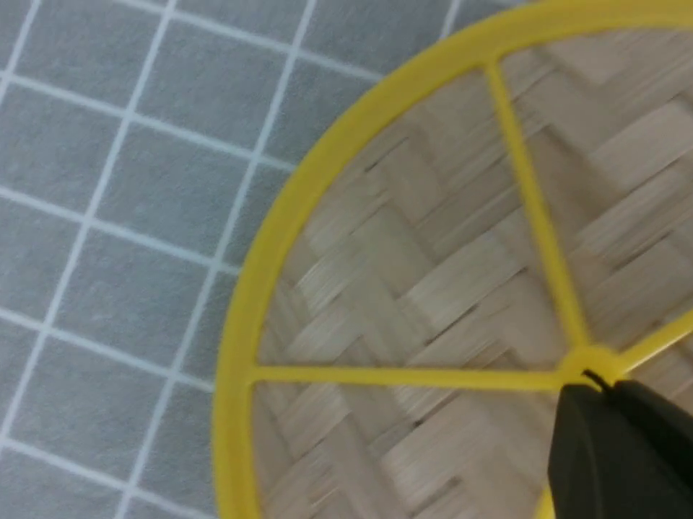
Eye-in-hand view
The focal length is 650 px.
Q1. What's the z-distance of pixel [378, 405] from the camera? Report lengths in inches. Just the number.
A1. 7.7

Q2. Estimate the real-world distance between pixel [355, 176] and pixel [386, 340]. Report lengths in inches. Just the number.
A2. 2.1

Q3. Kindly provide the distance between pixel [157, 251] and pixel [59, 71]. Report lengths in inches. Just the number.
A3. 3.1

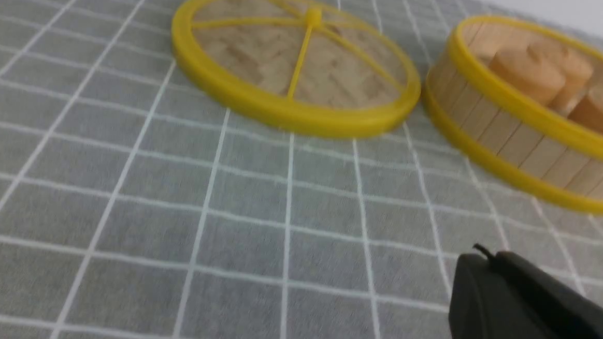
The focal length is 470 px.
Q4. What's the z-distance of pixel [498, 6] from the camera? Report lengths in inches. Just the number.
A4. 28.9

Q5. Estimate the real-world distance between pixel [271, 146] and pixel [360, 65]. Report lengths in inches. Just the number.
A5. 4.8

Q6. Kindly provide the distance between pixel [331, 247] and pixel [498, 6]. Report lengths in inches. Just the number.
A6. 24.5

